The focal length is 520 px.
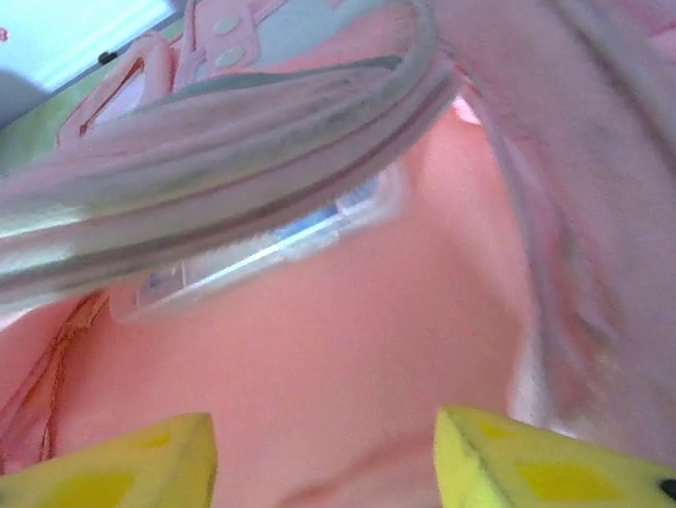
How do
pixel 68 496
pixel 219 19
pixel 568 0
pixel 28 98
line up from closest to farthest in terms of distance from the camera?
pixel 68 496 → pixel 568 0 → pixel 219 19 → pixel 28 98

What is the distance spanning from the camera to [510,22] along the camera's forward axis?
0.163 m

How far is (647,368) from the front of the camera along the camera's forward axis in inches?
5.33

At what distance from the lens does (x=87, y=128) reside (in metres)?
0.285

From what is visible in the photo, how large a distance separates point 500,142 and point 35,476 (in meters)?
0.129

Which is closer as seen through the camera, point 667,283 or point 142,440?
point 142,440

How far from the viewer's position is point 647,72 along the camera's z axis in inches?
5.96

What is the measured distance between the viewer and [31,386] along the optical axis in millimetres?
269

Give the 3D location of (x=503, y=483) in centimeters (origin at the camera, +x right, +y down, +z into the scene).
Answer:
(2.0, 2.8, 6.6)

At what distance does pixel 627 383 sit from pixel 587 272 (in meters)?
0.029

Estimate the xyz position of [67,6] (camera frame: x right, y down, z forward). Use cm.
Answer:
(-24.0, -22.0, 43.6)

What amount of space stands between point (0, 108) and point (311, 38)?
51.4 cm

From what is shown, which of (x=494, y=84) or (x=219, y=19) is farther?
(x=219, y=19)

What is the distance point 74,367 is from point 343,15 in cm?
21.8

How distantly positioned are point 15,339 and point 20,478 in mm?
226

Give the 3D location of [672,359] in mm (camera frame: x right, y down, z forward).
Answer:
(84, 26, 134)

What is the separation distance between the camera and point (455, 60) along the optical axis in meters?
0.160

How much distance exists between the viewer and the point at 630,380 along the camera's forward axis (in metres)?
0.136

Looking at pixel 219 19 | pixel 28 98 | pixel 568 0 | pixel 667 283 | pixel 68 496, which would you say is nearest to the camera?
pixel 68 496

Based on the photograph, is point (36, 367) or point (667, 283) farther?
point (36, 367)

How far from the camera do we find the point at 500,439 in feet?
0.258

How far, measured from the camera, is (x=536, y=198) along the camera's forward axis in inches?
5.55

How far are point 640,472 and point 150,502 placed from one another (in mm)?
62
